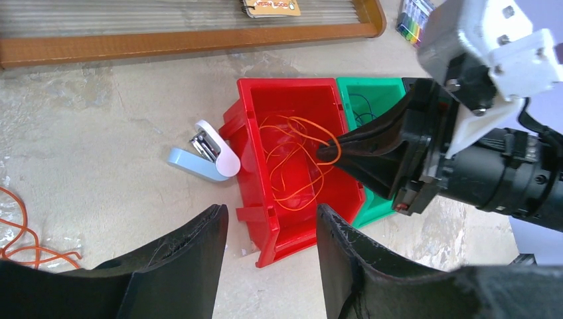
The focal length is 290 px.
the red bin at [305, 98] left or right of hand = right
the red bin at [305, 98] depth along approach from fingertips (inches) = 7.7
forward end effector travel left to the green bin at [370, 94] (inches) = 9.3
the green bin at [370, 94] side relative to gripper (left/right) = right
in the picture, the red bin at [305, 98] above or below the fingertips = above
